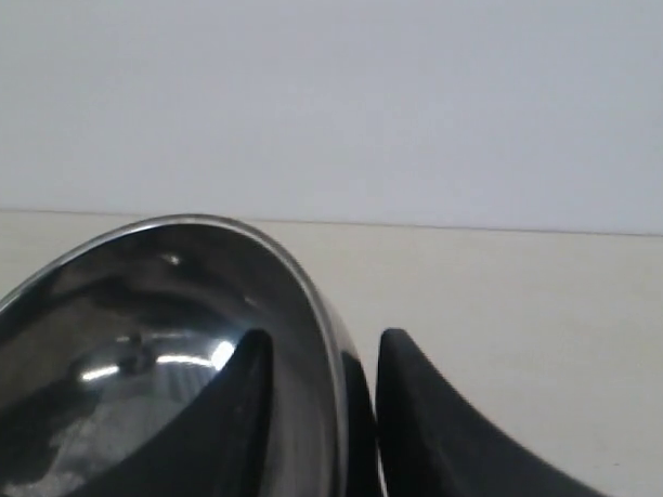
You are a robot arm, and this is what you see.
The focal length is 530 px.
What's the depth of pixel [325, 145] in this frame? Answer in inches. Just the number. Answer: 15.4
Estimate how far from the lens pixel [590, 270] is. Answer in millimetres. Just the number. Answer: 384
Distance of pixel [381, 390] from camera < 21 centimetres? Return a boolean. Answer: true
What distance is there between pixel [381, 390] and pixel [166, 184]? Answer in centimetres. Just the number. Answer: 39.4
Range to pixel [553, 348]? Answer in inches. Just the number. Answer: 13.9
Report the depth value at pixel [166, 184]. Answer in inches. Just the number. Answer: 18.1
